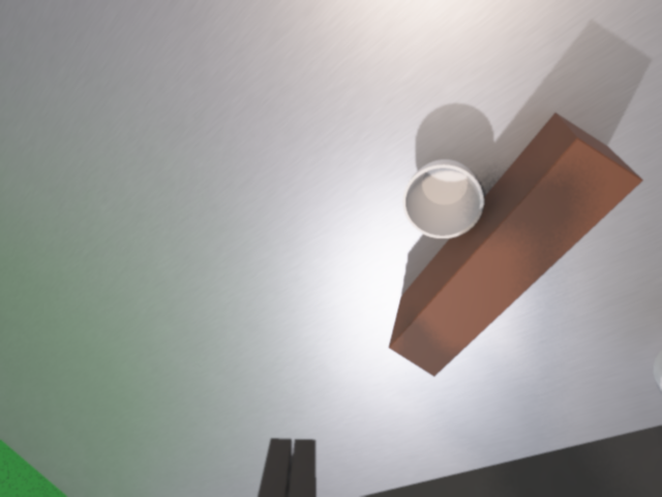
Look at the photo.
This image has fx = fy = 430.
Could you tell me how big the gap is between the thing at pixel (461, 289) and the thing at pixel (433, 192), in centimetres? 0.4
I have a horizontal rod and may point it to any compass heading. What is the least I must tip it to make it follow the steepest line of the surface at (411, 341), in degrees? 0
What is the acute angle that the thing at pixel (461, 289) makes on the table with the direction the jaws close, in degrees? 63
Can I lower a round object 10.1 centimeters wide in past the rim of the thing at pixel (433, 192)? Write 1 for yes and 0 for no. 0
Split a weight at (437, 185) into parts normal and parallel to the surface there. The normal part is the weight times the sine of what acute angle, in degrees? 90
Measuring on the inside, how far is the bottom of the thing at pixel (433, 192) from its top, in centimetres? 4.2
